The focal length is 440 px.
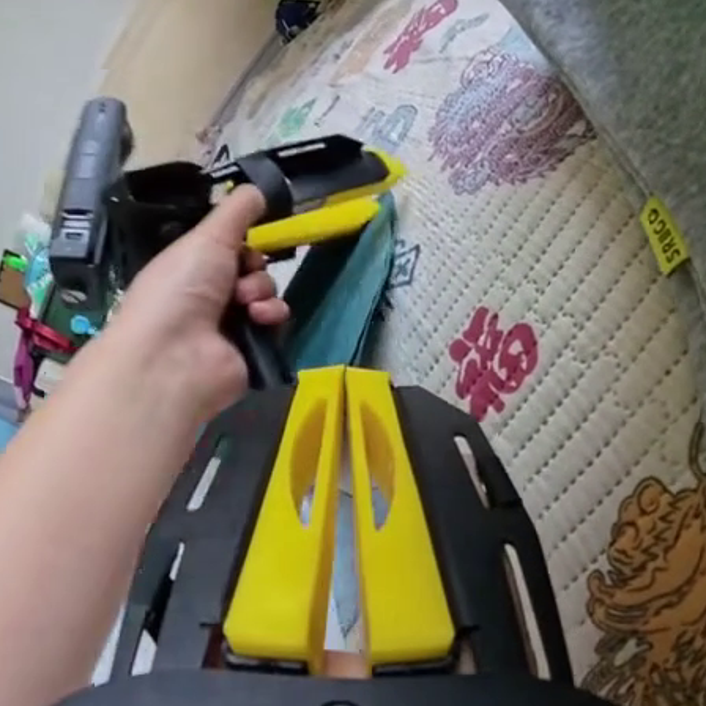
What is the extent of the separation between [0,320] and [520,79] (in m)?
3.75

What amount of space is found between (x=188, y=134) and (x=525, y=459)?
9.004ft

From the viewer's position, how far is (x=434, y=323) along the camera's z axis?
322 mm

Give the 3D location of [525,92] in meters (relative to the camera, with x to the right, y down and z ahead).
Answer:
(0.149, -0.229, 0.338)

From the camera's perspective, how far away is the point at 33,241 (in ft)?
8.17

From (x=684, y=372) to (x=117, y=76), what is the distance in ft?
9.48

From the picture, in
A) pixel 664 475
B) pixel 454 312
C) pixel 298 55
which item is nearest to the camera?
pixel 664 475

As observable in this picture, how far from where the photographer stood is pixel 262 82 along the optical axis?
180.7 centimetres

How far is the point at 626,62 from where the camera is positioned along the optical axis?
6.37 inches

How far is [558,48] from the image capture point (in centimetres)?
20.5

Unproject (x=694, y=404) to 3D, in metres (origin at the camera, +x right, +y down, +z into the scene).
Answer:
(0.151, 0.020, 0.162)

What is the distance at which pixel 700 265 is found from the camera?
13.3 centimetres

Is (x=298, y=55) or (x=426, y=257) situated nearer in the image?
(x=426, y=257)

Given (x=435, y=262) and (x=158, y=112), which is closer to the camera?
(x=435, y=262)

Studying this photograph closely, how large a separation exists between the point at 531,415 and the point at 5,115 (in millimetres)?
3225

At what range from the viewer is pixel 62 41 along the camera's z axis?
1.88 meters

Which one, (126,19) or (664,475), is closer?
(664,475)

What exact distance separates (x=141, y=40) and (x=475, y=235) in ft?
8.71

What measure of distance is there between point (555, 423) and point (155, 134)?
9.159 ft

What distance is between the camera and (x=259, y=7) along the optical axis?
1.98 metres

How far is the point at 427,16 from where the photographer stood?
613 millimetres

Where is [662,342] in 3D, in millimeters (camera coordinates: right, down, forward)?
(147, -7, 183)

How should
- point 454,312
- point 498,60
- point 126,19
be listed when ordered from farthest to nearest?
point 126,19 > point 498,60 > point 454,312
